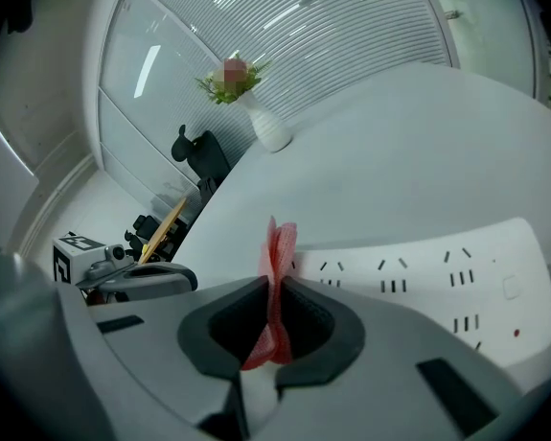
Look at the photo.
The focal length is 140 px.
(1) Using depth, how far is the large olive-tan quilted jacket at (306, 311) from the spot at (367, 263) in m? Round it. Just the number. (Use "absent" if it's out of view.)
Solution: absent
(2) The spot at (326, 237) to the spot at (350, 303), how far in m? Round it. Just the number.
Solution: 0.10
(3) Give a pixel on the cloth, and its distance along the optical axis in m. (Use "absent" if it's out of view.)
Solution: (276, 283), 0.10 m
